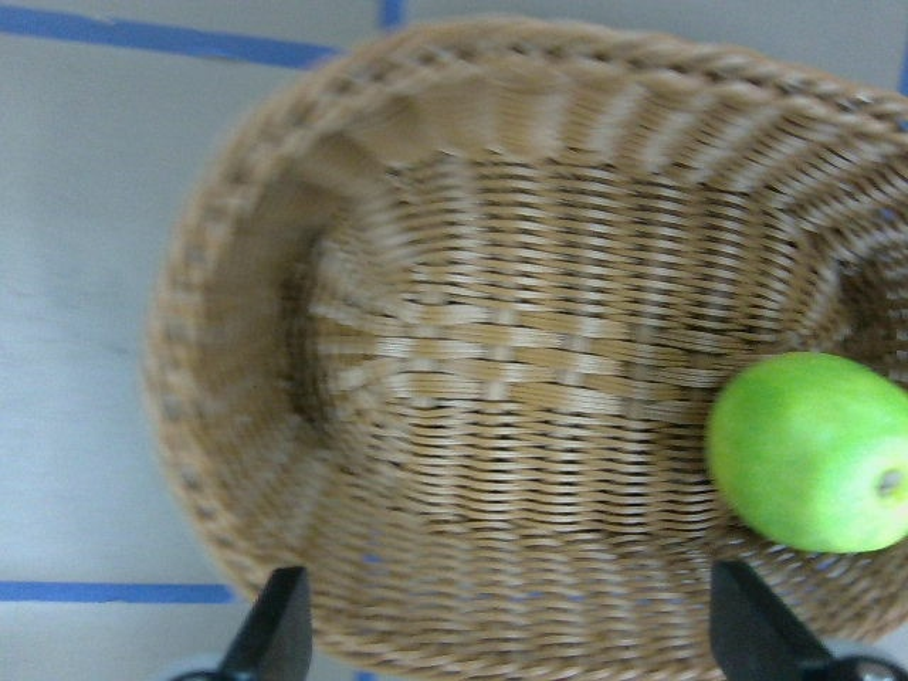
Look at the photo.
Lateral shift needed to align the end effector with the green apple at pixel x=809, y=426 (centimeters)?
12 right
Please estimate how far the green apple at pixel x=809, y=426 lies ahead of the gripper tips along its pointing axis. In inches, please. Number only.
3
